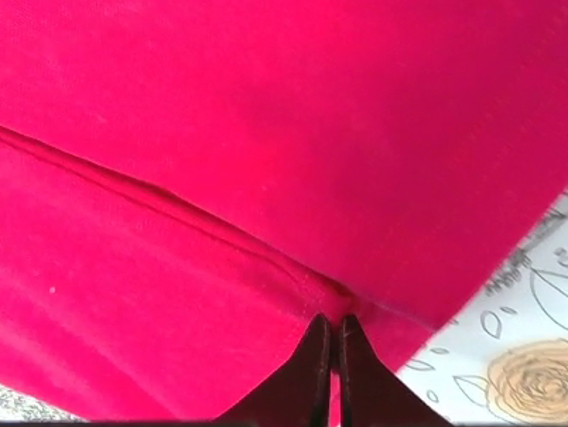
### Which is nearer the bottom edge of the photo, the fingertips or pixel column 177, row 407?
pixel column 177, row 407

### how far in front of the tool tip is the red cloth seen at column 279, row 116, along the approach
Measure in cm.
1.8

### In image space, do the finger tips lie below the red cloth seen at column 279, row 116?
yes

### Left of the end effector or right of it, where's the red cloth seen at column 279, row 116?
left

